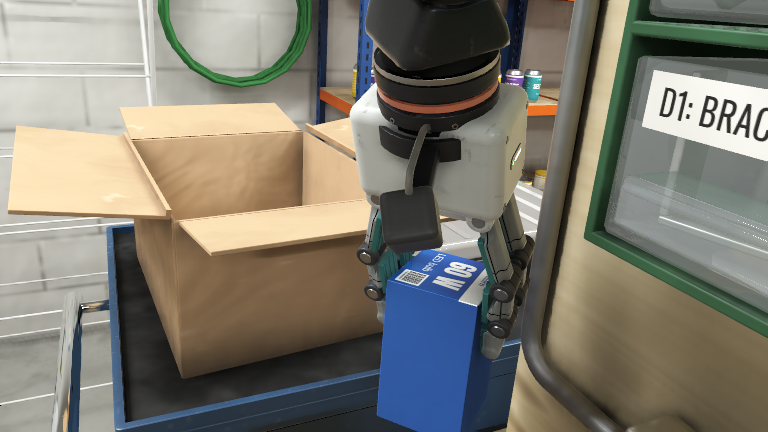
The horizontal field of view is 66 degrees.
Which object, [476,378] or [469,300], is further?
[476,378]

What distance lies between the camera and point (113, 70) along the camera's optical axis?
6.745 ft

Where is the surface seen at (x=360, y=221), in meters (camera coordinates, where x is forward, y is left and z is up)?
(0.491, 0.019, -0.005)

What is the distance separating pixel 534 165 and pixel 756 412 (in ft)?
9.00

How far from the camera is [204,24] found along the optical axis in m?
2.12

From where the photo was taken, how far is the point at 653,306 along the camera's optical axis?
1.226 feet

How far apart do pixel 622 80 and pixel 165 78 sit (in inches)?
85.91

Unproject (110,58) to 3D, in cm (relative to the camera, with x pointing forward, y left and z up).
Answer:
(203.9, 93.9, 54.1)

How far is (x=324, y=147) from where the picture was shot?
795mm

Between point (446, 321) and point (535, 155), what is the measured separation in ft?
8.87

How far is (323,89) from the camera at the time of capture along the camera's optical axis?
2.31 meters

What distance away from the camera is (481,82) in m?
0.28

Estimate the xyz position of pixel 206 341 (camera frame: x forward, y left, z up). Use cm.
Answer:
(55.8, 16.7, -11.8)

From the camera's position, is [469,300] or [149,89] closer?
[469,300]

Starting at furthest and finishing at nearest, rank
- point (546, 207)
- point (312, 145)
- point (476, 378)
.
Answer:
point (312, 145) > point (546, 207) > point (476, 378)

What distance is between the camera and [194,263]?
526mm

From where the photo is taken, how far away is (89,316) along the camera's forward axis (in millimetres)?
2317

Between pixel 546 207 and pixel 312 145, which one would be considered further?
pixel 312 145

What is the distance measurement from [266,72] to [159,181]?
4.865ft

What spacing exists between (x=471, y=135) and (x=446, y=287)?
130 mm

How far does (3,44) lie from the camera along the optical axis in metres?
1.90

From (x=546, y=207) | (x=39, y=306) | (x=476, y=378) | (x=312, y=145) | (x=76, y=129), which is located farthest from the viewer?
(x=39, y=306)

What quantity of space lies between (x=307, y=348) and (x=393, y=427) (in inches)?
4.69
